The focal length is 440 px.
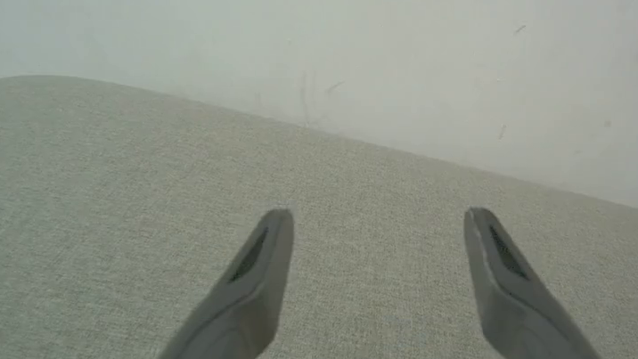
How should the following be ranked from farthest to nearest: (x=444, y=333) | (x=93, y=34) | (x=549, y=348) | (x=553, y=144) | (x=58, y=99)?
(x=93, y=34)
(x=553, y=144)
(x=58, y=99)
(x=444, y=333)
(x=549, y=348)

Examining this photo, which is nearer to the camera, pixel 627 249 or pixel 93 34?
pixel 627 249

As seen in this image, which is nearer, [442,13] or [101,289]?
[101,289]

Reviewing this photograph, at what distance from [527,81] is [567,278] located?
0.298 meters

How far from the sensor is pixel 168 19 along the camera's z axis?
57.9 cm

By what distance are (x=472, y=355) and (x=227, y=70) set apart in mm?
484

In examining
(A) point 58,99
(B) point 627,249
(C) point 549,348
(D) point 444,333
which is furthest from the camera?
(A) point 58,99

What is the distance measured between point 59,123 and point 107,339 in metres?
0.239

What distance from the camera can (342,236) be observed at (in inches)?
11.60

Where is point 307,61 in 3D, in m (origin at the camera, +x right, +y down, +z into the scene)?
(-0.014, -0.151, 0.560)

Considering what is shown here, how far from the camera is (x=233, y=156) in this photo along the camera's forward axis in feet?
1.224

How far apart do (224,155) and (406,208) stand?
0.504 feet

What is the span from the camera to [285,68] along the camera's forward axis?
574mm

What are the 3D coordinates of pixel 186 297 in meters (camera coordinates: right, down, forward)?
(-0.066, 0.060, 0.242)

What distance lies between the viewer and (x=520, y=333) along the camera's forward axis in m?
0.070

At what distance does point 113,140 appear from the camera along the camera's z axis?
37.6 centimetres

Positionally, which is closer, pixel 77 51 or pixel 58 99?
pixel 58 99

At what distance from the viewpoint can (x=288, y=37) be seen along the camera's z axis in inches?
21.65

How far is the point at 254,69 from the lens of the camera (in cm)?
58.7

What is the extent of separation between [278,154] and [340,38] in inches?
8.65

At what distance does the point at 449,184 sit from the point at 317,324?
0.653 ft

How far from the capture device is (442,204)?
34.7 centimetres

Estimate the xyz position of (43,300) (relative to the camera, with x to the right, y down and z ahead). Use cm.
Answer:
(-13.1, 5.8, 23.5)
